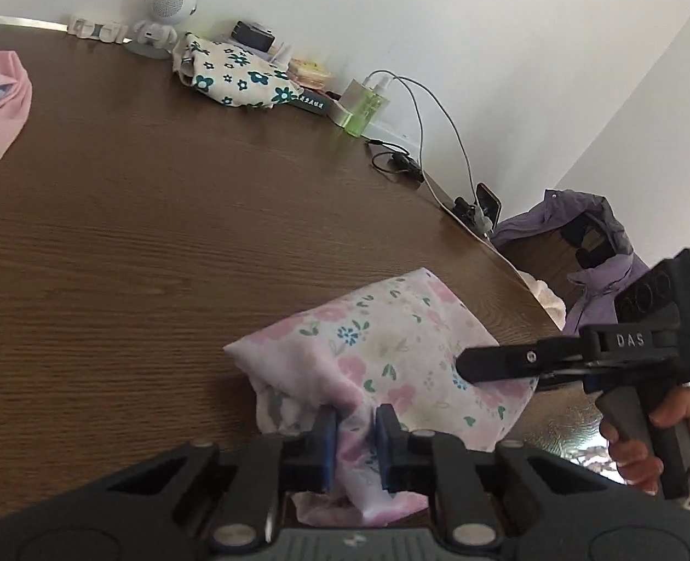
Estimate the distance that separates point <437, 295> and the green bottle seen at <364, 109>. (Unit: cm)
My estimate is 54.5 cm.
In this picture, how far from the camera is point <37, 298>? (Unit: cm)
The camera is 15.8 cm from point <37, 298>.
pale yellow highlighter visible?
no
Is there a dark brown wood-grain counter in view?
yes
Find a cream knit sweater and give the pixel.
There isn't a cream knit sweater in this view.
